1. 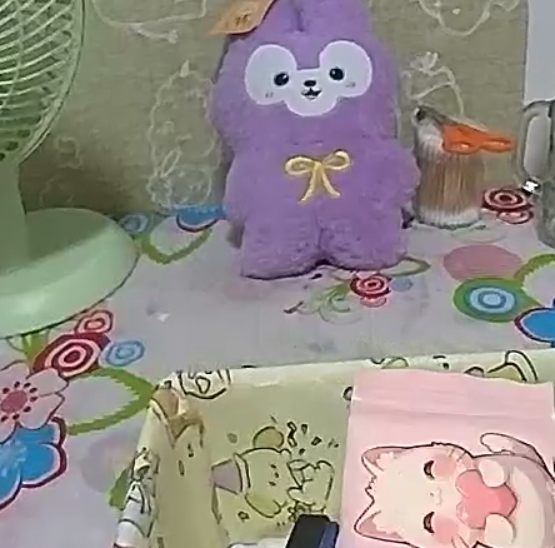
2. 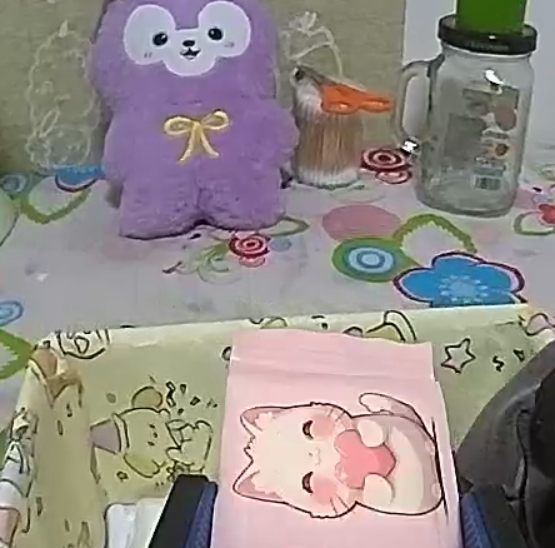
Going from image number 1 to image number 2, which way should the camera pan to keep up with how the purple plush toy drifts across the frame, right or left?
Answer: Left.
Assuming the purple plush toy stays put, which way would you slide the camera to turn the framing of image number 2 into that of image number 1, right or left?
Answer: Left.
